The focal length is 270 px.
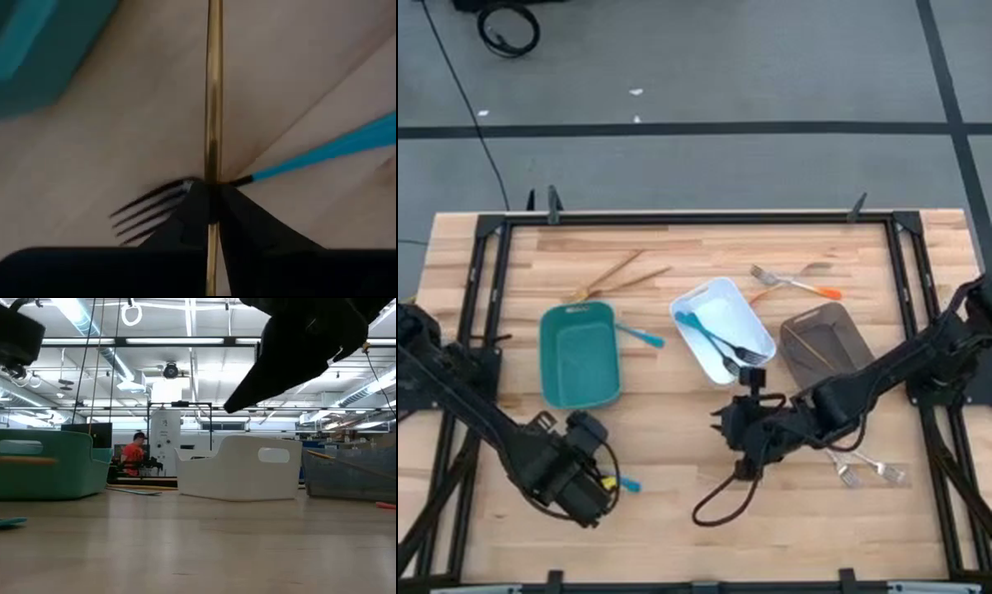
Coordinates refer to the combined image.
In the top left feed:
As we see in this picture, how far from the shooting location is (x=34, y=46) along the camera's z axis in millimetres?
93

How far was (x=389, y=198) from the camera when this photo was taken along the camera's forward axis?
14.7 centimetres

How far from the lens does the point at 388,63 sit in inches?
5.44

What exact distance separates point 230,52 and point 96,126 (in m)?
0.083

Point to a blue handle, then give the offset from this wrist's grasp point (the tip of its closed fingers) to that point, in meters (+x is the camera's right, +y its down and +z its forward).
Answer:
[355,137], offset (0.076, -0.026, 0.033)

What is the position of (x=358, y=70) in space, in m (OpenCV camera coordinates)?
(0.083, -0.040, 0.139)

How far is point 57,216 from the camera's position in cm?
15.7

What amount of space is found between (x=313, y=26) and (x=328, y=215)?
0.101m

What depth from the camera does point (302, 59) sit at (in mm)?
140

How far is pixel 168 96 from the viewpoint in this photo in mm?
145

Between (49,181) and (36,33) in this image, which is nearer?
(36,33)

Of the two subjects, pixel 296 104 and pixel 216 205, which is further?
pixel 296 104

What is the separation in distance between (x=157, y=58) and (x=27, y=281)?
0.415 ft

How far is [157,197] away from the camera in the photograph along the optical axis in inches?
6.02

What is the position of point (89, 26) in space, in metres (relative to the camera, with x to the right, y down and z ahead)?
(-0.050, -0.056, 0.122)

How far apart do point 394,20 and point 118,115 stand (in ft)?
0.492

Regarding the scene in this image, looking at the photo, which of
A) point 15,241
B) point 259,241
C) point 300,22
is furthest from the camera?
point 15,241

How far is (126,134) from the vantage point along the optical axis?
5.86 inches
